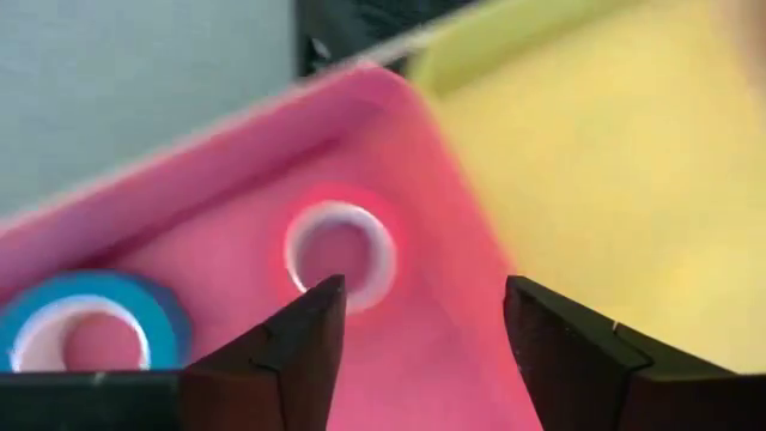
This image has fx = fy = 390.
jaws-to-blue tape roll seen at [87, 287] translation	Left: 11 cm, down: 1 cm and forward: 2 cm.
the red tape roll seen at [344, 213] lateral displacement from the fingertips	Left: 3 cm.
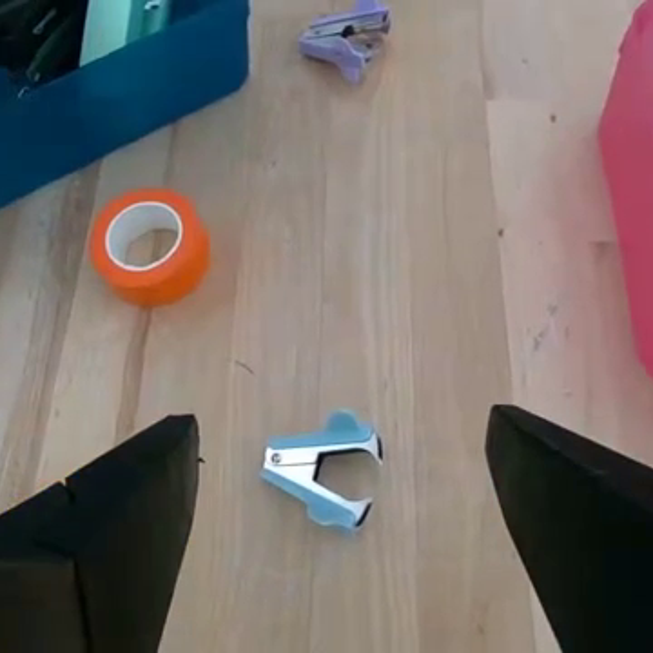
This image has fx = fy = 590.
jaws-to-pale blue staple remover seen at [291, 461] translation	Left: 1 cm, down: 10 cm and forward: 14 cm.
